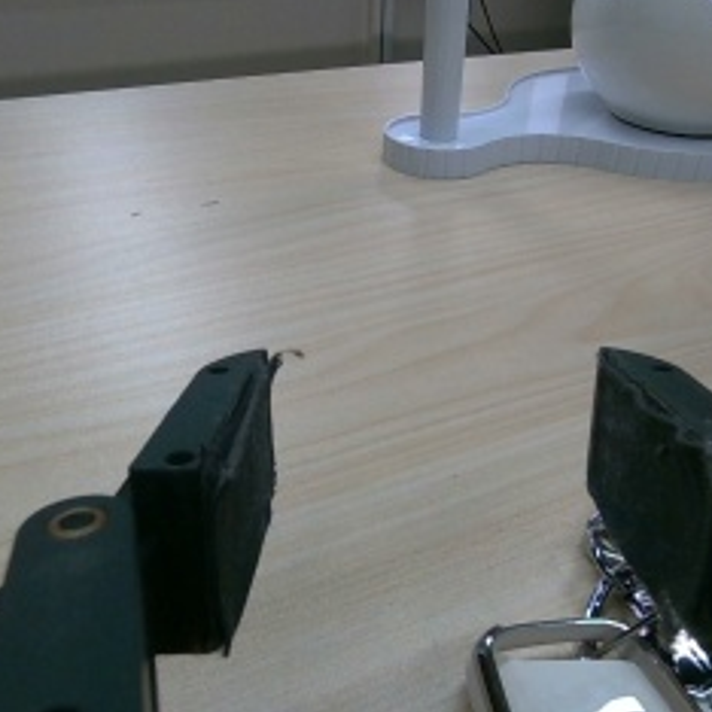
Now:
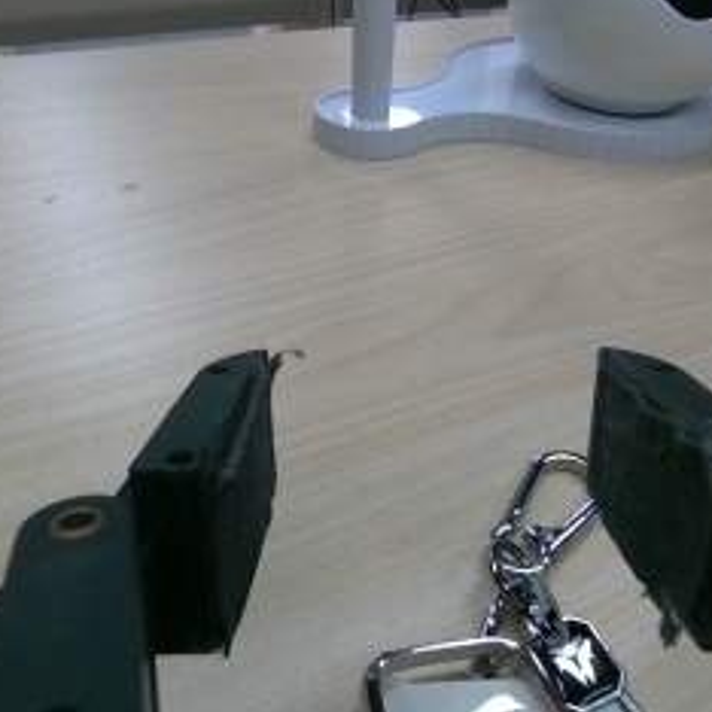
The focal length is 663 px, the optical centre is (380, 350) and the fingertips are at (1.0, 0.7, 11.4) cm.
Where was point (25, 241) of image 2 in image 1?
[114, 250]
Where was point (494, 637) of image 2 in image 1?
[601, 619]
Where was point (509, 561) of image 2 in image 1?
[610, 549]
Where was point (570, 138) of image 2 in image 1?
[637, 158]
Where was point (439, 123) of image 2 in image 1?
[506, 144]
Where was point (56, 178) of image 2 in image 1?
[141, 195]
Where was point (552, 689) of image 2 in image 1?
[669, 672]
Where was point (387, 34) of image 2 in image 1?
[459, 58]
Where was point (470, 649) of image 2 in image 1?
[579, 629]
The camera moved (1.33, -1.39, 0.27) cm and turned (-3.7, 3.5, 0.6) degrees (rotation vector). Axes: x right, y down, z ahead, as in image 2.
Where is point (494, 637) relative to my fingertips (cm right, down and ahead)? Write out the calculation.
Match in image 1: (601, 619)
Lens distortion: small
Without the rotation = (601, 619) rotated by (3.7, -3.5, -0.6) degrees = (555, 564)
Disparity in y = 564 - 637 = -73 px
Pixels from centre = 564 - 350 = 214 px
Depth = (focal length × move down - pixels from centre × move ahead) / disparity = (663 × (-1.39) - 214 × 0.27) / (-73) = (-921.57 - 57.78) / (-73) = -979.35 / (-73) = 13.4 cm
Right of the camera = (x - centre x) × depth / focal length = (494 - 380) × 13.4 / 663 = 2.3 cm
Down from the camera = (y - centre y) × depth / focal length = (637 - 350) × 13.4 / 663 = 5.8 cm
Offset = (right, down, depth) - fingertips = (2.3, 5.8, 13.4) - (1.0, 0.7, 11.4) = (1.3, 5.1, 2.0) cm
Between the fingers? no
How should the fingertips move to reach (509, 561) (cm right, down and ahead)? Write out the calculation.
Match in image 1: (610, 549)
Lens distortion: small
Without the rotation = (610, 549) rotated by (3.7, -3.5, -0.6) degrees = (564, 498)
Disparity in y = 498 - 561 = -63 px
Pixels from centre = 498 - 350 = 148 px
Depth = (focal length × move down - pixels from centre × move ahead) / disparity = (663 × (-1.39) - 148 × 0.27) / (-63) = (-921.57 - 39.96) / (-63) = -961.53 / (-63) = 15.3 cm
Right of the camera = (x - centre x) × depth / focal length = (509 - 380) × 15.3 / 663 = 3.0 cm
Down from the camera = (y - centre y) × depth / focal length = (561 - 350) × 15.3 / 663 = 4.9 cm
Offset = (right, down, depth) - fingertips = (3.0, 4.9, 15.3) - (1.0, 0.7, 11.4) = (2.0, 4.2, 3.9) cm
Between the fingers? no
